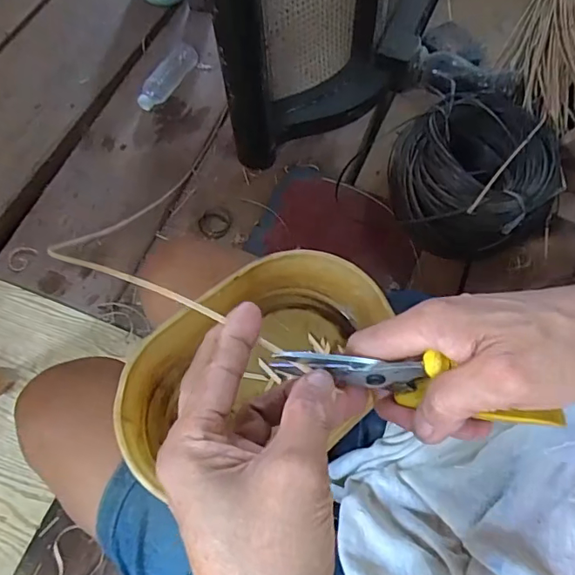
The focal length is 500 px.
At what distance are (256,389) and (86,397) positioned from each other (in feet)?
0.39

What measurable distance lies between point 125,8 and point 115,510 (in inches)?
47.35

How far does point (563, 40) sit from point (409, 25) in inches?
15.49

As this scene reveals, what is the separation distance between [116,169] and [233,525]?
928 millimetres

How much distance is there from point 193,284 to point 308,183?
2.107 feet

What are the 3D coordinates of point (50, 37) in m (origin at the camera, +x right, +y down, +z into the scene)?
(-0.535, -0.565, 1.122)

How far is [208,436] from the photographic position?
211mm

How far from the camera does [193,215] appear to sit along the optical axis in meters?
0.99

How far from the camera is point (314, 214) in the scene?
36.94 inches

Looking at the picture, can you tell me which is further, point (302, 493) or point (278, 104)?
point (278, 104)

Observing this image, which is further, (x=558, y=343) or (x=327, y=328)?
(x=327, y=328)

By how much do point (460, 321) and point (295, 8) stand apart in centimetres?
84.4

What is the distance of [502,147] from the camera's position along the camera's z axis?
0.93 meters

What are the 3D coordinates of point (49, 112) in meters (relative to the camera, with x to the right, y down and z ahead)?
(-0.535, -0.393, 1.114)

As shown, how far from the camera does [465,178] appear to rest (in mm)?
824

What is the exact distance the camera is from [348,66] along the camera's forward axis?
104.8 centimetres

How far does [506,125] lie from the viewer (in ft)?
2.97

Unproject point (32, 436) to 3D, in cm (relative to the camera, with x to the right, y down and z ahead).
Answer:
(-18.3, 10.7, 35.6)

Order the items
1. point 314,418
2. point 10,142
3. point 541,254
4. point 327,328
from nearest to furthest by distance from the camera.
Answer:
point 314,418, point 327,328, point 541,254, point 10,142

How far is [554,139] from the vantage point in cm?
90.9

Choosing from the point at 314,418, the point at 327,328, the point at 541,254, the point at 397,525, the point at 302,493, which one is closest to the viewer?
the point at 302,493

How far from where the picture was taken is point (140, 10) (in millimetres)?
1184

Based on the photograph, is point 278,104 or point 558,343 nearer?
point 558,343
